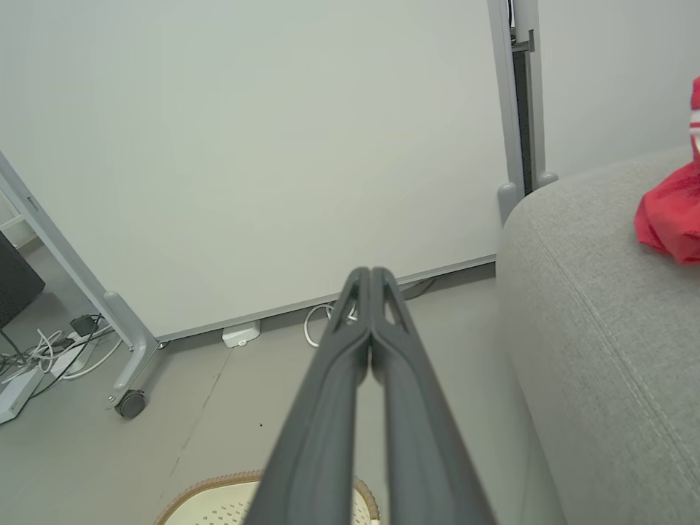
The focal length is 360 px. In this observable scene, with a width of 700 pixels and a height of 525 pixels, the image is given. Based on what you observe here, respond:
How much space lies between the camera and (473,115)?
2.091 ft

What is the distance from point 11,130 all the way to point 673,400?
40.98 inches

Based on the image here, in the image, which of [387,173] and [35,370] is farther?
[35,370]

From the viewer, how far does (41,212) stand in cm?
79.1

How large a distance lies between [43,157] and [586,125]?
105.9 centimetres

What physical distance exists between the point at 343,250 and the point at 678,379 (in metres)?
0.653

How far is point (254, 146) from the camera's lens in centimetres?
68.8

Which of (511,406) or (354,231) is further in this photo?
(354,231)

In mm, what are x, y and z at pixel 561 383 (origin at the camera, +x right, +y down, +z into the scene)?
(175, 100, 284)

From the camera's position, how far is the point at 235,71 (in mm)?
621

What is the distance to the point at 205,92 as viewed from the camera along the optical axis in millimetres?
642

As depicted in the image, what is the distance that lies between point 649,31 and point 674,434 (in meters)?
0.684

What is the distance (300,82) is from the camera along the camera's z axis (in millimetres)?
625

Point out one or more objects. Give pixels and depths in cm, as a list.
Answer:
- seat [638,349]: 22.1 cm

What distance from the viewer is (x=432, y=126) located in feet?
2.136

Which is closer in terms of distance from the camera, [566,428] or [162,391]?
[566,428]

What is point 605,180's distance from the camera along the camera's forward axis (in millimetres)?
382

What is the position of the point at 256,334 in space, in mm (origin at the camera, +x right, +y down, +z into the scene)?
(-250, 191, 967)
